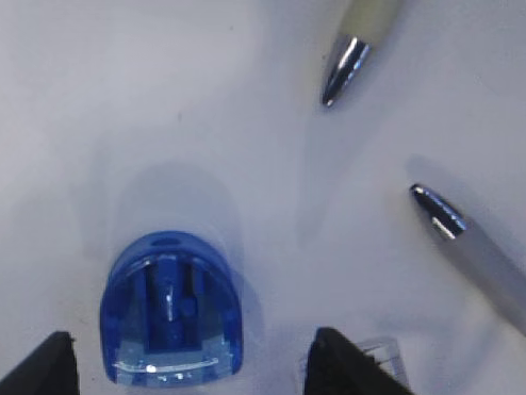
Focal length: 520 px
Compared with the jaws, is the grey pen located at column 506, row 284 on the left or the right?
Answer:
right
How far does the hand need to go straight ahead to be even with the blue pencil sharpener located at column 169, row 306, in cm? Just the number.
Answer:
1.2
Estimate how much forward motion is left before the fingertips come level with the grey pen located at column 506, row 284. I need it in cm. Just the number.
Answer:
2.2
